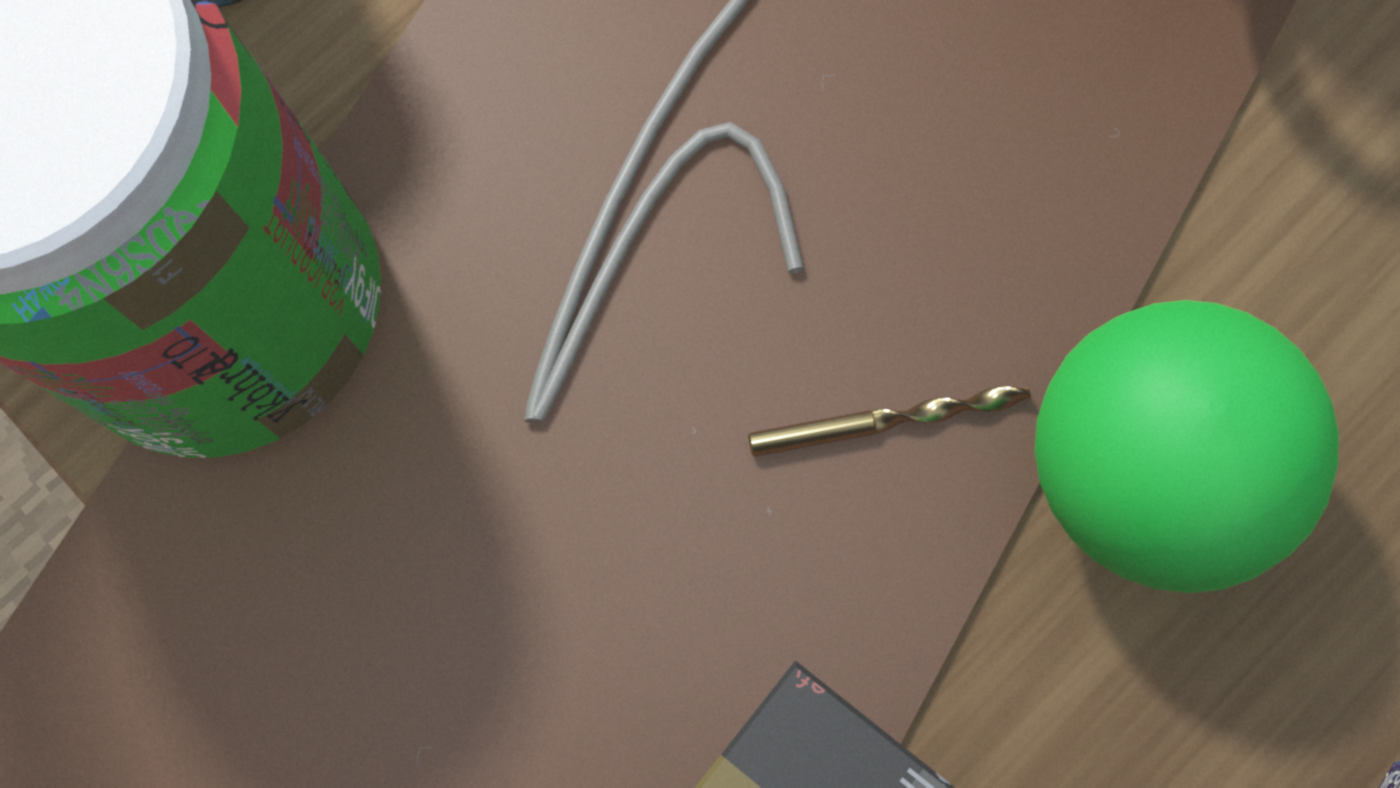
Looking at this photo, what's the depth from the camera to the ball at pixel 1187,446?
34.2 centimetres
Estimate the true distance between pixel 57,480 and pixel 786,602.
110.2 centimetres
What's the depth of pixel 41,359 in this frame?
33.8 centimetres
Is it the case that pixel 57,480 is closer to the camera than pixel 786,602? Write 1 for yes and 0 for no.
0
